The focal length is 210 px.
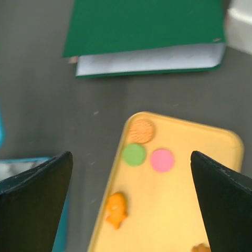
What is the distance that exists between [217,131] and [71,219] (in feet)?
1.07

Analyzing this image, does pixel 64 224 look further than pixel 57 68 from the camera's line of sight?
No

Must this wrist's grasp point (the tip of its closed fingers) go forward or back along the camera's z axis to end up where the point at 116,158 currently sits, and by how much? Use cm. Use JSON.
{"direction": "forward", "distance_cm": 25.0}

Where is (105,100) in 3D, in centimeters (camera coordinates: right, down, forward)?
(-4.3, -5.5, 44.9)

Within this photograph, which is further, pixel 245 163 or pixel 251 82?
pixel 251 82

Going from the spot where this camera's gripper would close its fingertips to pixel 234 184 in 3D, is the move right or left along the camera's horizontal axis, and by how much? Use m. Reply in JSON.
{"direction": "right", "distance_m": 0.042}

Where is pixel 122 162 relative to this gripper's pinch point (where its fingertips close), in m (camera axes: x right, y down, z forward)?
(-0.010, 0.050, 0.253)

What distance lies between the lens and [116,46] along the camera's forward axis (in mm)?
359

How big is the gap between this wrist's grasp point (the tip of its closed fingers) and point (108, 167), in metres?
0.27

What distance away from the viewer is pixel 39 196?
0.323 feet

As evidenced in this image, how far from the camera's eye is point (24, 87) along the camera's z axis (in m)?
0.50

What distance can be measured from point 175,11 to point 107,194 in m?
0.36

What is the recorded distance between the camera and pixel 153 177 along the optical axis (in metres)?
0.38

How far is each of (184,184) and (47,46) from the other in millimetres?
454

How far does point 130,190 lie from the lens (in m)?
0.39

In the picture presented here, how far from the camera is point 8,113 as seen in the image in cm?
48.8

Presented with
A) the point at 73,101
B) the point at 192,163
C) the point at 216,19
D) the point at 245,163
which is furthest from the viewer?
the point at 73,101

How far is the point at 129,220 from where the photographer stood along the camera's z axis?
37.3cm

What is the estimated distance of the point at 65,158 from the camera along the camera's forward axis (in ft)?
0.44

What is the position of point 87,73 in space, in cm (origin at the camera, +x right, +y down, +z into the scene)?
(-7.9, -10.7, 42.6)

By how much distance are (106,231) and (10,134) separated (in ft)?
0.99

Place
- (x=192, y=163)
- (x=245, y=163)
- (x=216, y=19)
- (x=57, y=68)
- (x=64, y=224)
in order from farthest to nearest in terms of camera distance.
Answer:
(x=57, y=68) > (x=64, y=224) > (x=245, y=163) > (x=216, y=19) > (x=192, y=163)

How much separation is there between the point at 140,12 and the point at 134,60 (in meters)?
0.09

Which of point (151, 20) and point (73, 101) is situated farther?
point (73, 101)

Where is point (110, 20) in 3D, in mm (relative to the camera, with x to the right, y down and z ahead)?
(-30, -199, 387)

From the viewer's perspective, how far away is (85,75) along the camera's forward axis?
428 mm

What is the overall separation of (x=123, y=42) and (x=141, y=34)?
0.109ft
